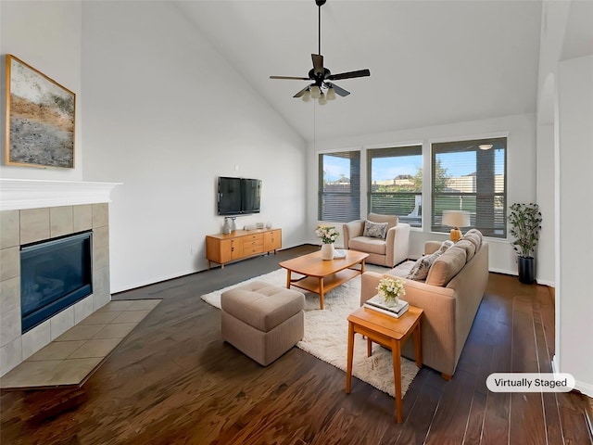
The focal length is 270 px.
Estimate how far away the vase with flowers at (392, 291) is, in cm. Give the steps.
Endpoints: (391, 276), (391, 305)
Physical size ≈ 20.9 cm
Apparent size = 305 - 276 = 29 px
Depth = focal length · physical size / apparent size = 270 · 20.9 / 29 = 194.6 cm
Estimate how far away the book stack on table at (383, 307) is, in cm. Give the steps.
Endpoints: (368, 299), (405, 311)
Physical size ≈ 28.0 cm
Apparent size = √((405 - 368)² + (311 - 299)²) = 39 px
Depth = focal length · physical size / apparent size = 270 · 28.0 / 39 = 193.8 cm
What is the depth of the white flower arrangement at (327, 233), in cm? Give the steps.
Endpoints: (316, 233), (339, 233)
Physical size ≈ 33.6 cm
Apparent size = 339 - 316 = 23 px
Depth = focal length · physical size / apparent size = 270 · 33.6 / 23 = 394.4 cm
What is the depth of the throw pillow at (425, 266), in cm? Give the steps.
Endpoints: (438, 250), (418, 281)
Physical size ≈ 31.3 cm
Apparent size = √((438 - 418)² + (281 - 250)²) = 37 px
Depth = focal length · physical size / apparent size = 270 · 31.3 / 37 = 228.4 cm
